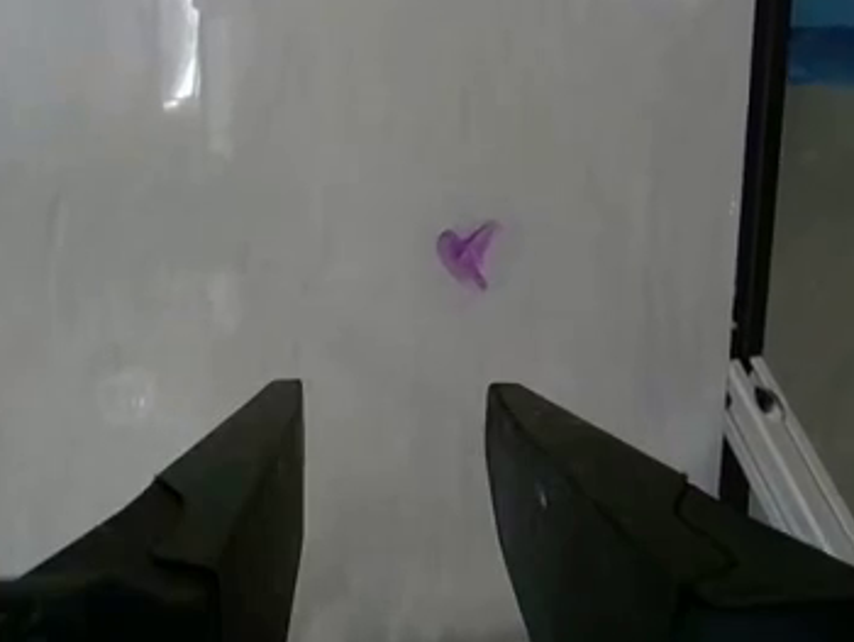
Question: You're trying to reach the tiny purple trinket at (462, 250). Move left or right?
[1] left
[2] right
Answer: 2

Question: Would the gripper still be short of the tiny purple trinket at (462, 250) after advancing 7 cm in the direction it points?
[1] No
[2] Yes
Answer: 2

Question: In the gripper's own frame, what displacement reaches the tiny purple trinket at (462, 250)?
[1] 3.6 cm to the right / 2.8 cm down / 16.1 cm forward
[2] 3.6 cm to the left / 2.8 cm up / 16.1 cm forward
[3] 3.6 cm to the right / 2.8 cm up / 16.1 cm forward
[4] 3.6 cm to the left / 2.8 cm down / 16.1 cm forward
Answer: 1

